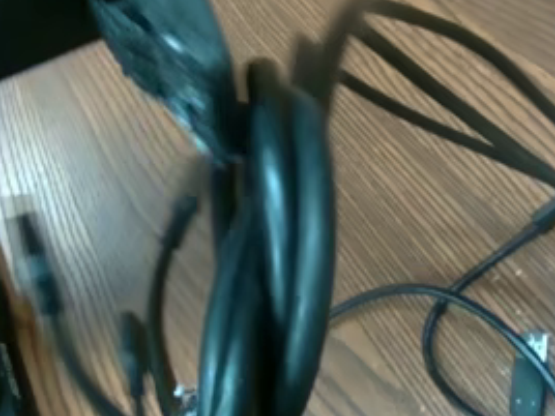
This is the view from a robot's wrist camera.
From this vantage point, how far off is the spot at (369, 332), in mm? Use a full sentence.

Measured from the camera, the spot at (369, 332) is 351 mm away.

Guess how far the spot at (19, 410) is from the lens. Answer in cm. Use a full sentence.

Measured from the camera, the spot at (19, 410) is 41.5 cm away.

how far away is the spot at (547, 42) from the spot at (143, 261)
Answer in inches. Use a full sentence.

Between the spot at (143, 261) and the spot at (547, 42), the distance is 11.0 in.

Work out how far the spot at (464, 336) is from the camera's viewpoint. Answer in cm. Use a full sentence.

In this image, the depth of the spot at (464, 336) is roughly 32.8 cm.

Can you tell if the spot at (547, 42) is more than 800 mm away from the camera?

No

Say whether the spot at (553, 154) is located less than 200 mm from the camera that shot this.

No

